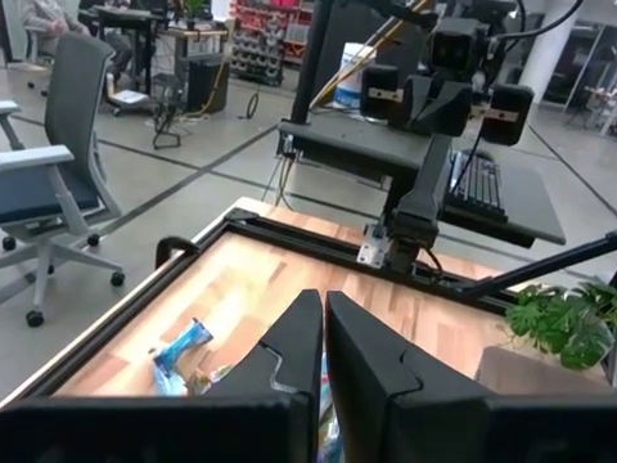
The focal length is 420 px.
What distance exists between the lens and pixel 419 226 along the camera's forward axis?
0.73 metres

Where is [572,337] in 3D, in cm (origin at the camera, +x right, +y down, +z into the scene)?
(37.8, 15.3, 61.4)

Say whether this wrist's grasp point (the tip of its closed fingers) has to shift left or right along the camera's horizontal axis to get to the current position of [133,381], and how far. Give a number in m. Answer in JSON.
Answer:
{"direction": "left", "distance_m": 0.204}

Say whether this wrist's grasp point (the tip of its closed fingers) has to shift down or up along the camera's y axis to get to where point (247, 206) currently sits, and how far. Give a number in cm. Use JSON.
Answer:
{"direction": "up", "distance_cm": 6.9}

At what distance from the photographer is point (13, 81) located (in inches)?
143.23

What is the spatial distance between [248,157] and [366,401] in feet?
10.12

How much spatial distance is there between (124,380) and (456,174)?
82.5 cm

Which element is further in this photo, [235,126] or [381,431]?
[235,126]

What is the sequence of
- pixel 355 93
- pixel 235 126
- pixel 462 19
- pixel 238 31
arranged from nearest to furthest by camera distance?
pixel 462 19, pixel 355 93, pixel 235 126, pixel 238 31

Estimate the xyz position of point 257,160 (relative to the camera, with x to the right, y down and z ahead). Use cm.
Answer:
(-37.8, -52.4, 305.4)

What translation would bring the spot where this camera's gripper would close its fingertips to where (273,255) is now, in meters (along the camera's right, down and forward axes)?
(-0.064, 0.020, 0.589)

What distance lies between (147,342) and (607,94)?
5674 millimetres

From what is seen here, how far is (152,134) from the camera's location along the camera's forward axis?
313.0 cm

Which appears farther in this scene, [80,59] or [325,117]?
[80,59]

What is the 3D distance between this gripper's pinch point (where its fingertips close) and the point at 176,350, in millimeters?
416

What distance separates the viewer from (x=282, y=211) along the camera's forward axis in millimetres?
820

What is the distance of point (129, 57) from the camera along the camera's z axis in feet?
12.66

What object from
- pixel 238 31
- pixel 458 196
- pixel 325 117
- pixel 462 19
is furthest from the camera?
pixel 238 31

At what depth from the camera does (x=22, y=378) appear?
4.292ft

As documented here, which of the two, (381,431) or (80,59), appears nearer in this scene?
(381,431)

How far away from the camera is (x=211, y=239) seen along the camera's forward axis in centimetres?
70.3

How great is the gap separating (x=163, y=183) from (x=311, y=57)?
170.6cm

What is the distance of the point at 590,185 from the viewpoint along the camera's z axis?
340.8 centimetres

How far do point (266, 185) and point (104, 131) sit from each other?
1367 mm

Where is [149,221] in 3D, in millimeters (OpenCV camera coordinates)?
(-851, -52, 2182)

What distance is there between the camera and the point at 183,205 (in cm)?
238.8

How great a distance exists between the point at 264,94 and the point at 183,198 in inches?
92.76
